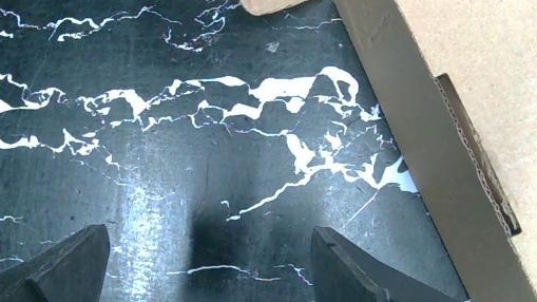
- fingertips to the cardboard at column 535, row 3 along approach axis (inches): 2.4
- lateral move to align with the cardboard at column 535, row 3 (inches; use signs: + is left): -4.4
